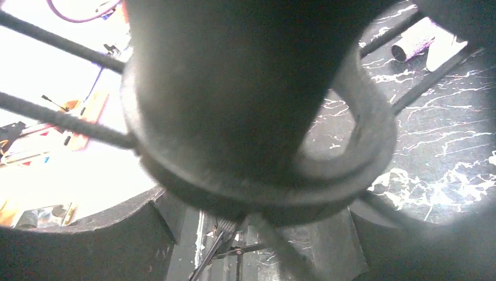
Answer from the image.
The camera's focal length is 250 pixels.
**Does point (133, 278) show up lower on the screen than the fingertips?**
Yes.

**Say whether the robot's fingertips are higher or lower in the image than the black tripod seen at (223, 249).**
The robot's fingertips are higher in the image.

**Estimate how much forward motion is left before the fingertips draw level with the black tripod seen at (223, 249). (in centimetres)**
4.1cm along the approach axis.

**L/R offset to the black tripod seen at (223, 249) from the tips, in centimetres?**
Just about 3.6cm left.

